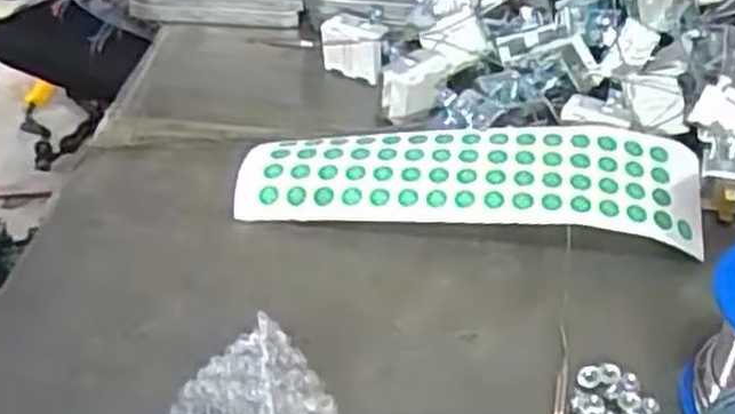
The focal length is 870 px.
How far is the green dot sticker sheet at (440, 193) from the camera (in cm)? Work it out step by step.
Edges: (242, 161), (700, 198)
Real size ≈ 22.0 cm
Size in the image = √((700 − 242)² + (198 − 161)²) = 459 px
Distance = focal length × real size / size in the image = 870 × 22.0 / 459 = 41.7 cm
